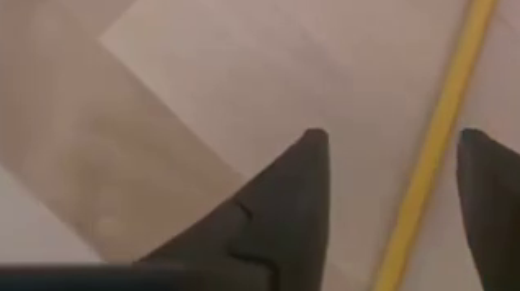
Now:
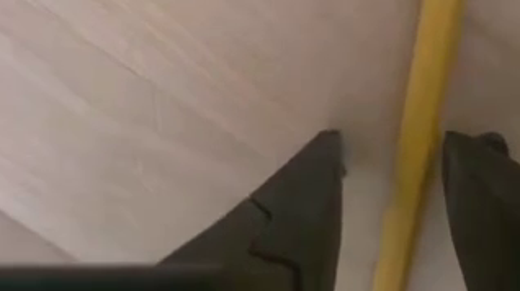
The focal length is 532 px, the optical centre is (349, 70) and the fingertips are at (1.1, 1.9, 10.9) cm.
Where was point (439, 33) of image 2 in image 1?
[473, 40]
